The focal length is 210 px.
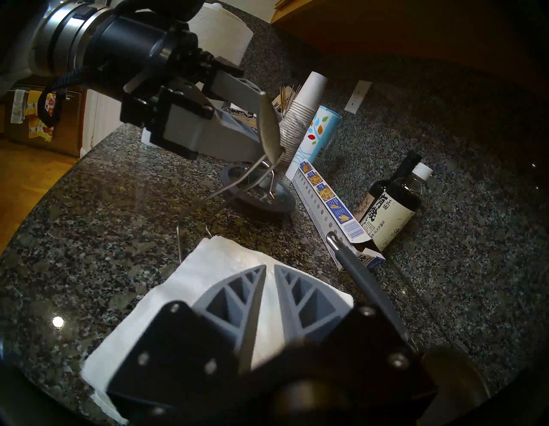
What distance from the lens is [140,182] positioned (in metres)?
0.306

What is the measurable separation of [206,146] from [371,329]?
5.10 inches

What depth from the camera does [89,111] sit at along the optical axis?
4.240ft

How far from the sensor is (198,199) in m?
0.336

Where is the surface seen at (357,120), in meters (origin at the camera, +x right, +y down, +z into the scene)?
(0.274, -0.287, 0.634)

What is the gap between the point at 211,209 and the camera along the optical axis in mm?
328

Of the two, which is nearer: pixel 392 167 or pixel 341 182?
pixel 392 167

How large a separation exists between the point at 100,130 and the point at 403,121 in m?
1.801

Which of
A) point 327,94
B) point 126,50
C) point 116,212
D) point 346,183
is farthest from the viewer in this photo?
point 327,94

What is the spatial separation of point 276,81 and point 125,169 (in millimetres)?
879

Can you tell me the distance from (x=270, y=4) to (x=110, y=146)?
3.051ft

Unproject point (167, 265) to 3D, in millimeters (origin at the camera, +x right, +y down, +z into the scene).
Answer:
(-111, 58, 215)

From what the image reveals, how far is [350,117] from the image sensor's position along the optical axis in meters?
0.664

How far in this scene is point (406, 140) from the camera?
18.31 inches

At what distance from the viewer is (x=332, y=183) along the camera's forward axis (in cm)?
68.6

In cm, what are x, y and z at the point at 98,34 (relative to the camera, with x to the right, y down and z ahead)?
(-12.6, -12.9, 10.9)

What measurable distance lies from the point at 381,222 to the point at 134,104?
391mm

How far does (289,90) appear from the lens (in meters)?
0.948

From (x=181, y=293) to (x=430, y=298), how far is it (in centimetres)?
43.4

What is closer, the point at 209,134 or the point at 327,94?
the point at 209,134

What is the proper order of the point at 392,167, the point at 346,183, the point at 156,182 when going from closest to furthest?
the point at 156,182
the point at 392,167
the point at 346,183

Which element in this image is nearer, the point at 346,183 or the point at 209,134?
the point at 209,134

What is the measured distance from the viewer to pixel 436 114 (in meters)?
0.401
